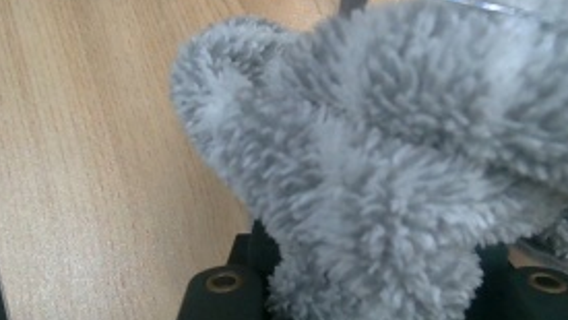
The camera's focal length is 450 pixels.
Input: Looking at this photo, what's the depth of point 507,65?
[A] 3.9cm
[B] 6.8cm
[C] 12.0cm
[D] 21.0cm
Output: B
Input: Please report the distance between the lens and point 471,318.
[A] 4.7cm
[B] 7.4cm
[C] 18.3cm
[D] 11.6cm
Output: B
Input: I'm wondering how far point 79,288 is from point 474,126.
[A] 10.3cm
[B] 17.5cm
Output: A
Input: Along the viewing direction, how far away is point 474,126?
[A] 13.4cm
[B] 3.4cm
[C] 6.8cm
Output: C
